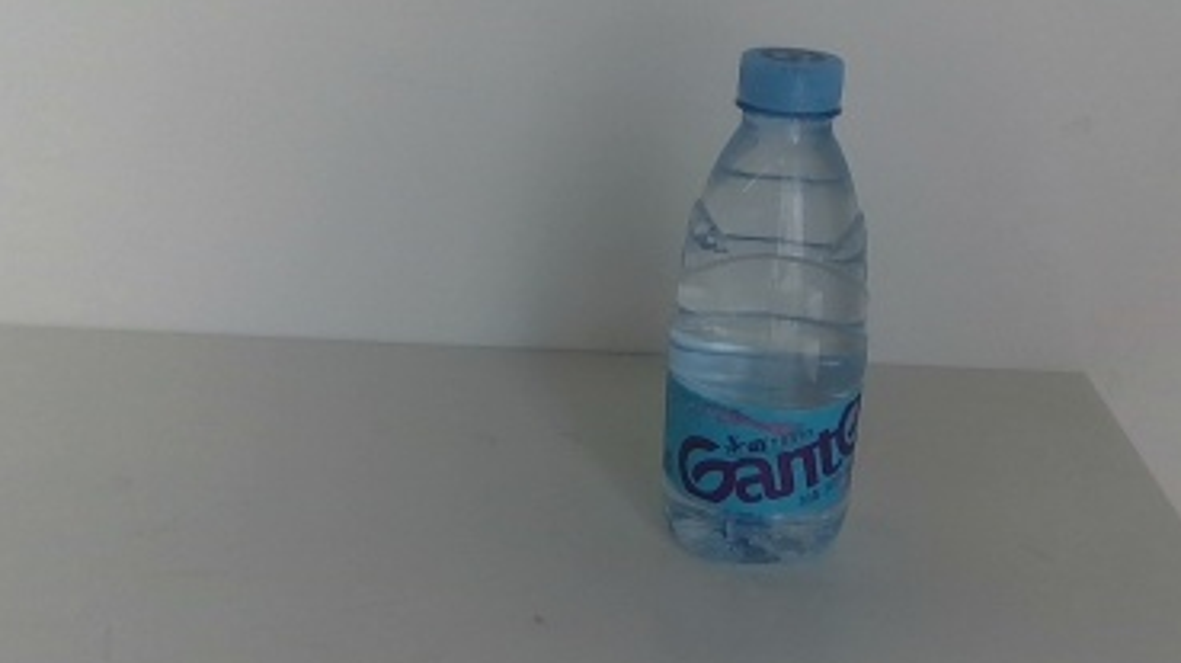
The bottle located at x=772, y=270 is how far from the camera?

46.9 cm

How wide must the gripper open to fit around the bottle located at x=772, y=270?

6.3 cm

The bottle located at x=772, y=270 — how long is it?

17.0 cm

